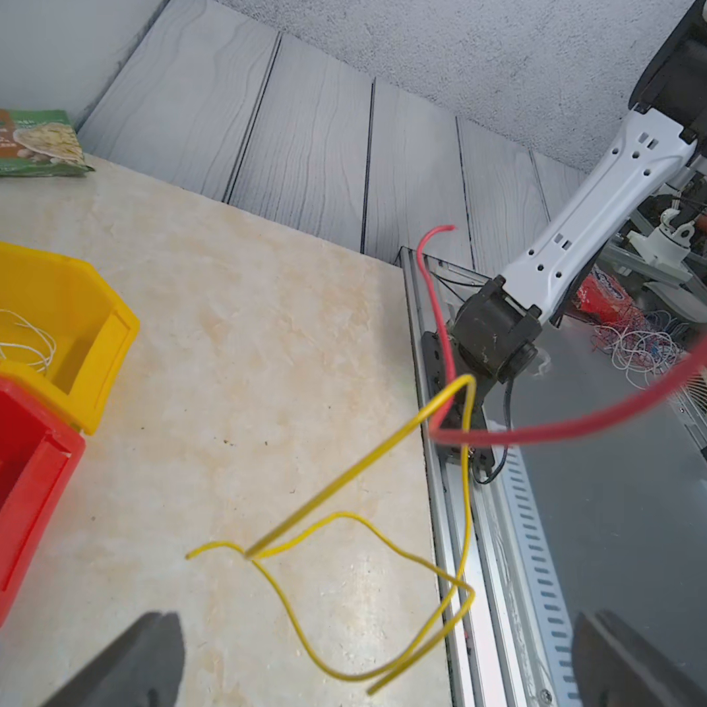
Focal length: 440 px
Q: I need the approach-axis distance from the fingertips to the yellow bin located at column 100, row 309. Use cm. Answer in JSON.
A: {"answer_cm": 30.0}
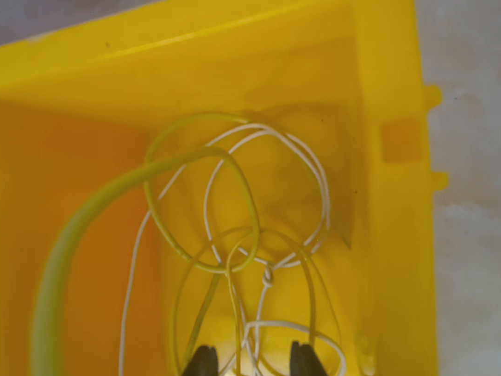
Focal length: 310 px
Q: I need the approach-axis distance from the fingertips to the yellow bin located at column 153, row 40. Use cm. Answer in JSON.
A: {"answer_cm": 1.4}
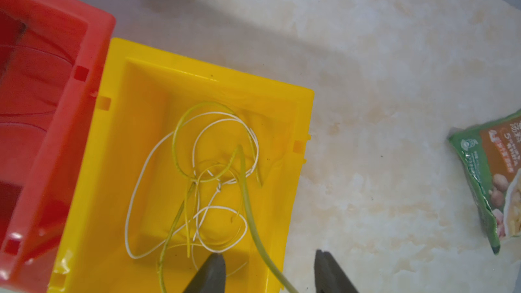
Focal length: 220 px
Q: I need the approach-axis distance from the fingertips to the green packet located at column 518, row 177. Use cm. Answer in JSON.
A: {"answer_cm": 13.2}
